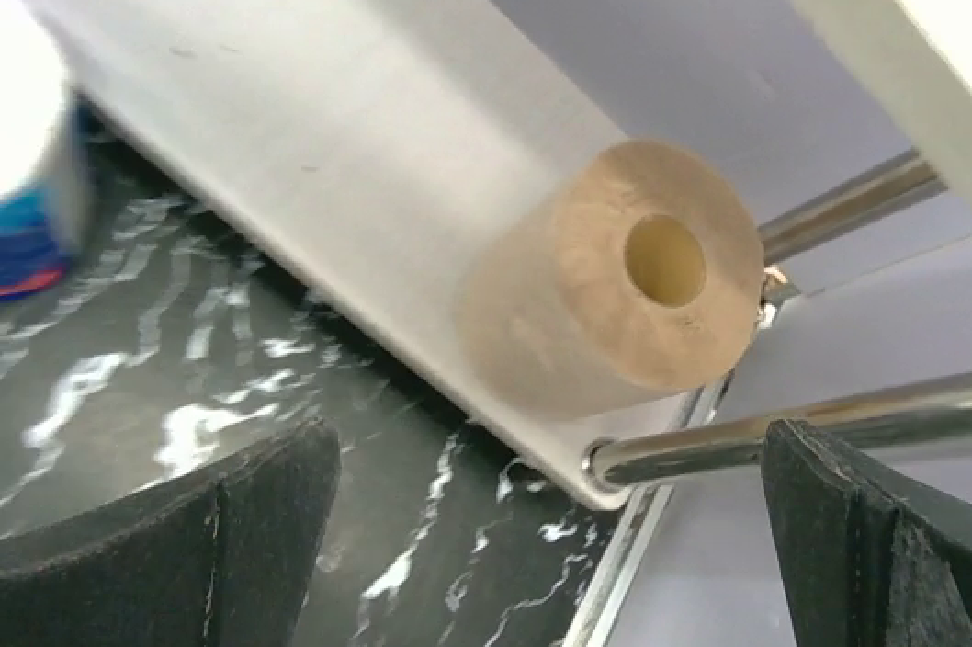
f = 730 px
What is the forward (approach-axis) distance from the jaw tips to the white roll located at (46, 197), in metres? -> ~0.142 metres
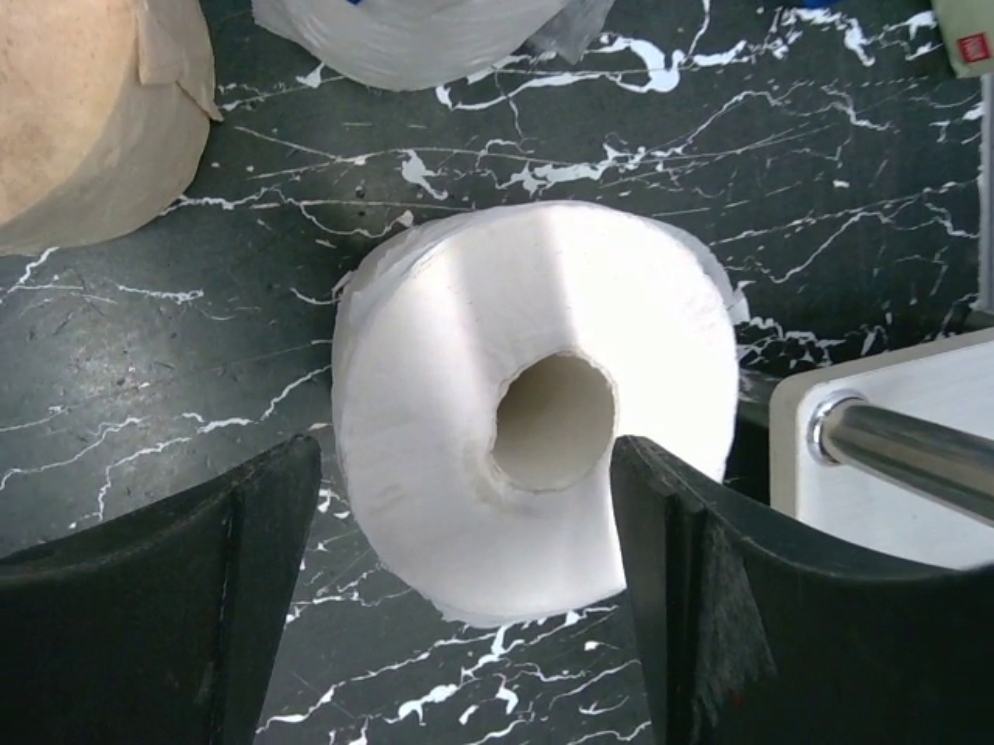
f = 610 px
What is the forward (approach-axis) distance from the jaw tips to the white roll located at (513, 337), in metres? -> ~0.019 metres
